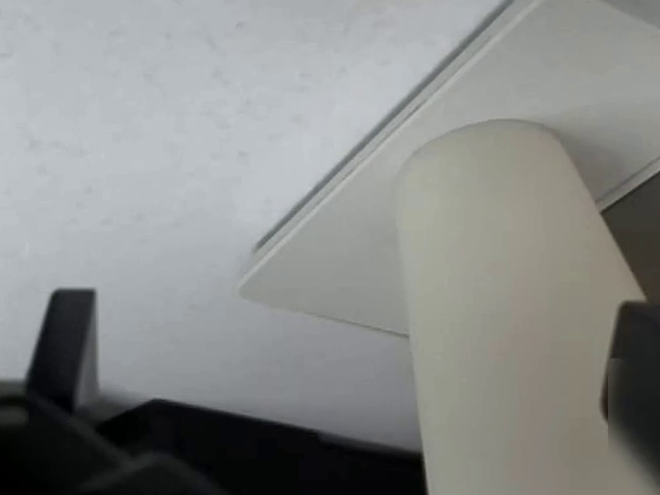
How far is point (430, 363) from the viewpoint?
29.6 centimetres

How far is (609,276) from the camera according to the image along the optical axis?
0.291m

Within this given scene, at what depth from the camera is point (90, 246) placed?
0.386m

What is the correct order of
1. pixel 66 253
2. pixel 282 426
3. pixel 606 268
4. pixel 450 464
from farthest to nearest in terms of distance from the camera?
pixel 282 426
pixel 66 253
pixel 606 268
pixel 450 464

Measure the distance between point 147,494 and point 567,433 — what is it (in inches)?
7.05

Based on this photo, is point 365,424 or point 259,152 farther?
point 365,424

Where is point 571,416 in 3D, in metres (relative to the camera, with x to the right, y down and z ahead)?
(0.060, 0.043, 0.256)

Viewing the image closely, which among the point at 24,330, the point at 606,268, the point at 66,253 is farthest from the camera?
the point at 24,330

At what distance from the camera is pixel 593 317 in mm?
277

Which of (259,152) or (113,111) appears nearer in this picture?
(113,111)

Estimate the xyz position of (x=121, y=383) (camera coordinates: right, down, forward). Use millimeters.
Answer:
(-109, 71, 488)

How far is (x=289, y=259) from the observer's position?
14.61 inches

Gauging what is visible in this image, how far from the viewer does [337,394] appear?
528 millimetres

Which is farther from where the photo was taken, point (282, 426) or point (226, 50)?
point (282, 426)

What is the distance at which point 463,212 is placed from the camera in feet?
1.006

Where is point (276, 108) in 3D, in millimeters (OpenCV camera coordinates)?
(-19, -49, 335)

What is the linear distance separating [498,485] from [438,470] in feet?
0.090

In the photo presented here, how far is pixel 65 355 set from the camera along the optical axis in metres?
0.128

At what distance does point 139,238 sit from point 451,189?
13.7 cm

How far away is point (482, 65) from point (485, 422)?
10.9 cm

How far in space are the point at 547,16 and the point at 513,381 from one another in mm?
107

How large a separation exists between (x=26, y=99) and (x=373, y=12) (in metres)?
0.119

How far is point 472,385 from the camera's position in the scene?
0.904ft
